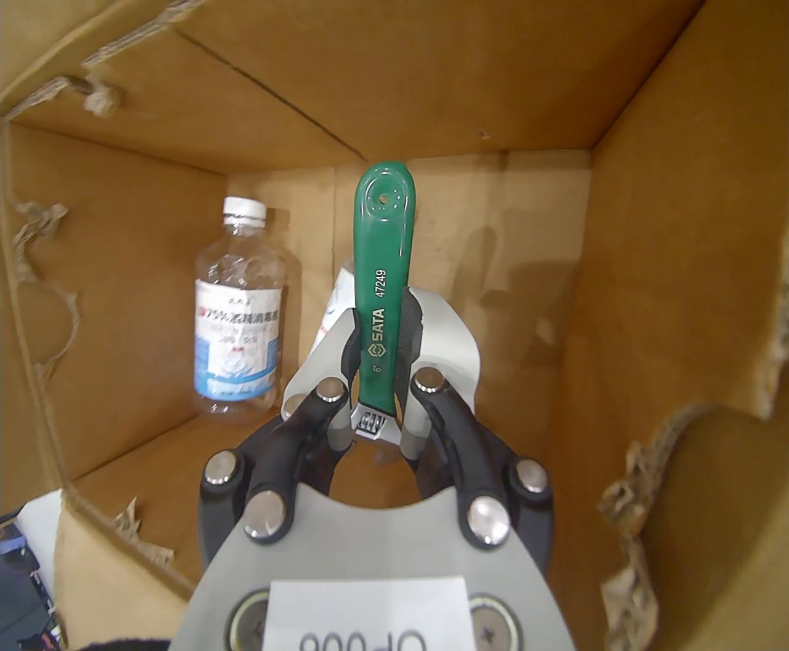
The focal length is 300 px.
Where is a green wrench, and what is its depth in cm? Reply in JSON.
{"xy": [384, 234], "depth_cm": 10.8}
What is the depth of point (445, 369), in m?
0.091
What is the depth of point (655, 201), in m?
0.085
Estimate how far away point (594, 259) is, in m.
0.142
